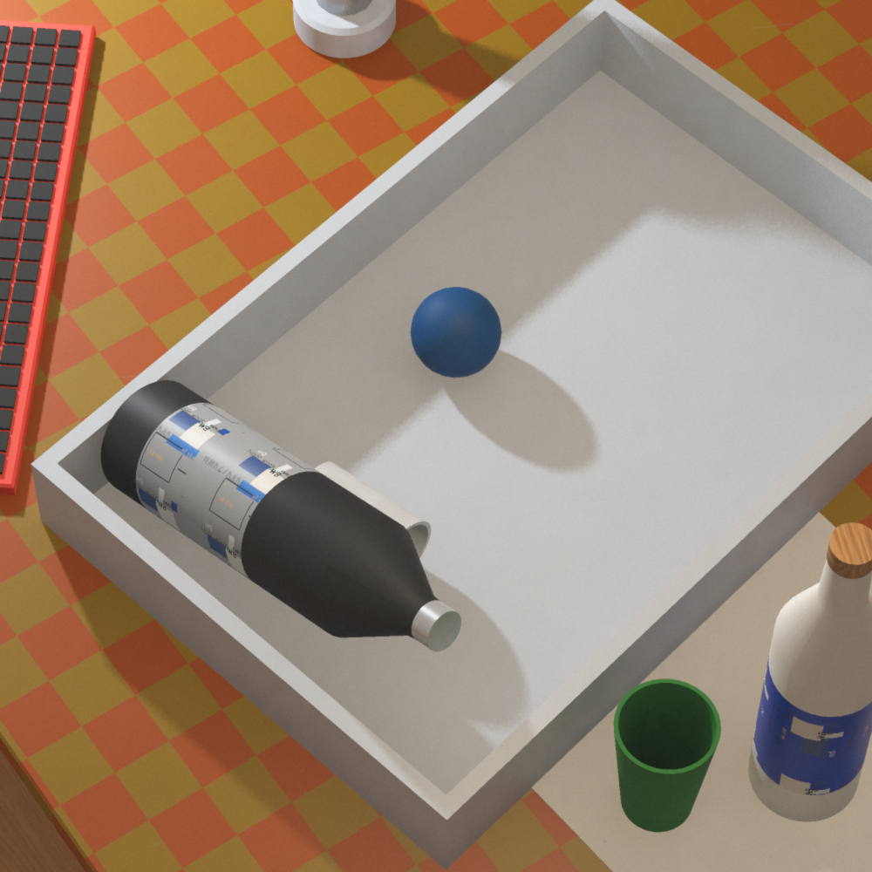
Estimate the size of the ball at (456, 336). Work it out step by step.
Physical span ≈ 6.5 cm
Opposite edges: (456, 287), (456, 377)
Span in pixels = 377 − 287 = 90 px
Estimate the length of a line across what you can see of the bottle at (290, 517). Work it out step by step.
Physical span ≈ 8.7 cm
Opposite edges: (249, 579), (320, 473)
Span in pixels = √((320 − 249)² + (579 − 473)²) = 128 px
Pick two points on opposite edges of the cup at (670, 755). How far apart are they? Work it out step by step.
Physical span ≈ 6.3 cm
Opposite edges: (616, 755), (712, 755)
Span in pixels = 712 − 616 = 96 px
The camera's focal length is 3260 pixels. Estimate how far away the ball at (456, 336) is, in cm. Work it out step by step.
Distance = focal length × physical span / span in pixels = 3260 × 6.5 / 90 = 235.4 cm
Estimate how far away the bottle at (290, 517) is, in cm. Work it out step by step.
Distance = focal length × physical span / span in pixels = 3260 × 8.7 / 128 = 221.6 cm
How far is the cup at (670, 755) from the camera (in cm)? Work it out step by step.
Distance = focal length × physical span / span in pixels = 3260 × 6.3 / 96 = 213.9 cm
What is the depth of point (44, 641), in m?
2.284
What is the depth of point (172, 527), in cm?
233.3
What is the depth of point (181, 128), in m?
2.536
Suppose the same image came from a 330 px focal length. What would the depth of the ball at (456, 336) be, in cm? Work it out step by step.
Distance = focal length × physical span / span in pixels = 330 × 6.5 / 90 = 23.8 cm
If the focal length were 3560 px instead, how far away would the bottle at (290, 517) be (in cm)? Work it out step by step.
Distance = focal length × physical span / span in pixels = 3560 × 8.7 / 128 = 242.0 cm
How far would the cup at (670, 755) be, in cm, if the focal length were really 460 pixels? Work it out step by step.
Distance = focal length × physical span / span in pixels = 460 × 6.3 / 96 = 30.2 cm
